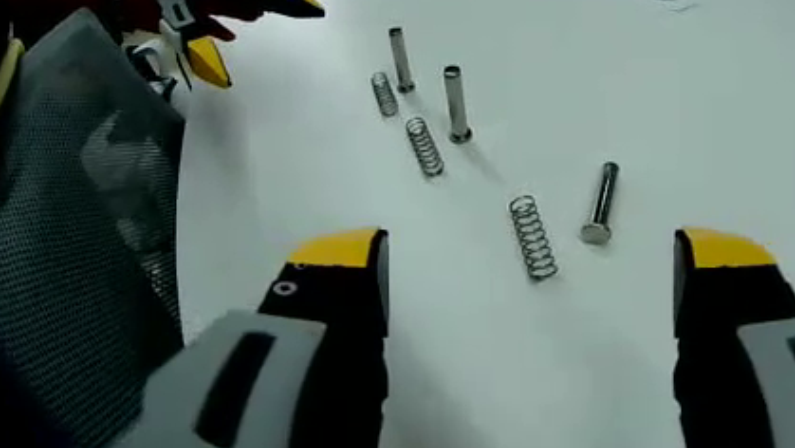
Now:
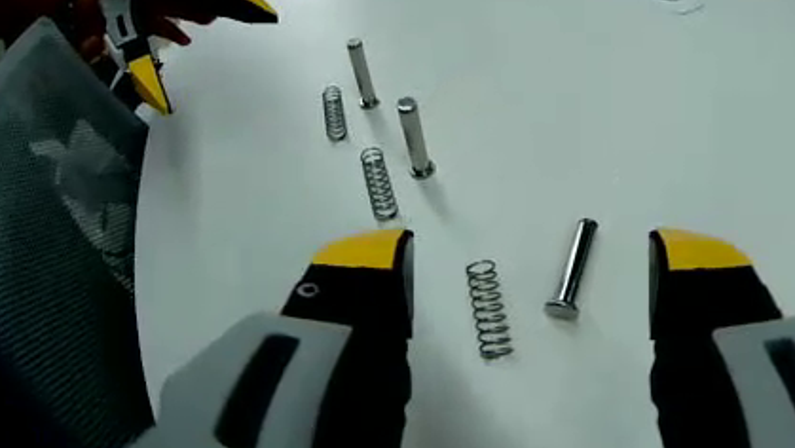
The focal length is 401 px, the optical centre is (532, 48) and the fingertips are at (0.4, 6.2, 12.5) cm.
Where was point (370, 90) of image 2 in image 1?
[408, 75]
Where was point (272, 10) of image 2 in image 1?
[320, 5]
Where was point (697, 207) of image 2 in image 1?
[706, 182]
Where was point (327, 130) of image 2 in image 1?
[379, 107]
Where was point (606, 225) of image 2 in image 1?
[624, 172]
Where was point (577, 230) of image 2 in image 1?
[603, 171]
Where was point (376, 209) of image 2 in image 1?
[424, 168]
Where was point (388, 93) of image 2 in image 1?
[421, 78]
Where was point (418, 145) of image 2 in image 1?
[459, 111]
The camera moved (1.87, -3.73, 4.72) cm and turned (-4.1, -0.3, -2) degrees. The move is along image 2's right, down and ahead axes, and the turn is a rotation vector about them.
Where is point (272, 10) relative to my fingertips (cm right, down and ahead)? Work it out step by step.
In image 1: (320, 5)
Lens distortion: too large to triangulate
Depth by eye ~ 25.8 cm
Right of the camera ~ -19.8 cm
Down from the camera ~ -2.9 cm
Offset = (right, down, depth) - fingertips = (-19.8, -2.9, 25.8) - (0.4, 6.2, 12.5) = (-20.2, -9.1, 13.3) cm
Between the fingers? no
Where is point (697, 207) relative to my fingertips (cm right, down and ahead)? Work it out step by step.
In image 1: (706, 182)
Lens distortion: too large to triangulate
Depth by eye ~ 22.1 cm
Right of the camera ~ 10.3 cm
Down from the camera ~ 9.9 cm
Offset = (right, down, depth) - fingertips = (10.3, 9.9, 22.1) - (0.4, 6.2, 12.5) = (9.9, 3.7, 9.6) cm
Between the fingers? no
